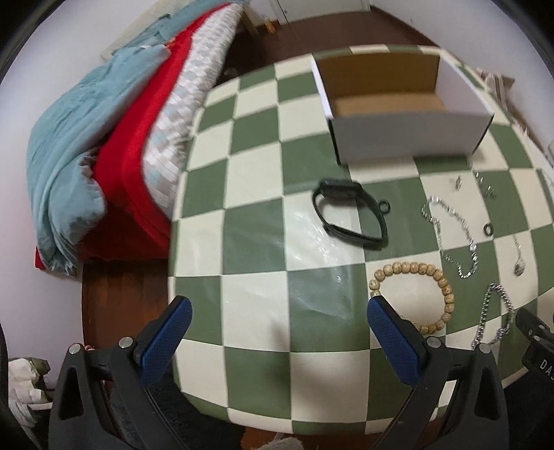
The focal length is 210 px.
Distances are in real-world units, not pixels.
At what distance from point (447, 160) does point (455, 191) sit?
0.133 ft

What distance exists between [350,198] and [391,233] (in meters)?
0.054

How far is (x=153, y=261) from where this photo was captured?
2.953 feet

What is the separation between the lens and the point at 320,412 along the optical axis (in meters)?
0.152

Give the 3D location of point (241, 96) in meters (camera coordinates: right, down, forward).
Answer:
(-0.066, -0.247, 0.318)

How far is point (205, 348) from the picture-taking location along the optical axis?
211 millimetres

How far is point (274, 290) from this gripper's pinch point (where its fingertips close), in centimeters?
7.7

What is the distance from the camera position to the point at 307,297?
19.2cm

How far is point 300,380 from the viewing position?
169mm

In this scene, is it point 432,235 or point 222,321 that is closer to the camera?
point 432,235

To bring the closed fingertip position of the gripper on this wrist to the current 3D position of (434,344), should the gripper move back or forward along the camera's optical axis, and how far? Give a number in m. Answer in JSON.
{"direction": "back", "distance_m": 0.071}

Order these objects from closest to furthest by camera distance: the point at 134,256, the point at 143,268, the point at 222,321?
the point at 222,321 → the point at 134,256 → the point at 143,268

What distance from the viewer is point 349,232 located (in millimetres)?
181

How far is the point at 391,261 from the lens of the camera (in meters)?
0.174

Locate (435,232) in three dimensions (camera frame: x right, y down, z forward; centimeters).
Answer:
(15.1, -0.2, 16.4)

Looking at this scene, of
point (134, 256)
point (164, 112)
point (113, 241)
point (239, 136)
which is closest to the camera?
point (239, 136)

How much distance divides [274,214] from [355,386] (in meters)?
0.196

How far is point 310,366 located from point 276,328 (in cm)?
5.1

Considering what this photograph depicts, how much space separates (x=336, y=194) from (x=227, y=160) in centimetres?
16.4

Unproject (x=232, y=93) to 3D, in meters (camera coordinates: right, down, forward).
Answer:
(-0.087, -0.268, 0.332)

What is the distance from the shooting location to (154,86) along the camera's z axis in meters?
0.433

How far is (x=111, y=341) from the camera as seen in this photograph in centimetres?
91.3

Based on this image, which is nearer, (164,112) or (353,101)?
(353,101)

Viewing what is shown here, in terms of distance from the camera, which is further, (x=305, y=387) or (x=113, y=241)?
(x=113, y=241)

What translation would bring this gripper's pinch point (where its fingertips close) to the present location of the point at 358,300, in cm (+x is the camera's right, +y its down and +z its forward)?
(7.2, 2.4, 4.5)

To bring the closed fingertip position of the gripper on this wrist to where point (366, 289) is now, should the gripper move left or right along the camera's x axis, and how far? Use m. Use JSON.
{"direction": "right", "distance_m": 0.079}

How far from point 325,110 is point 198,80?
0.490m
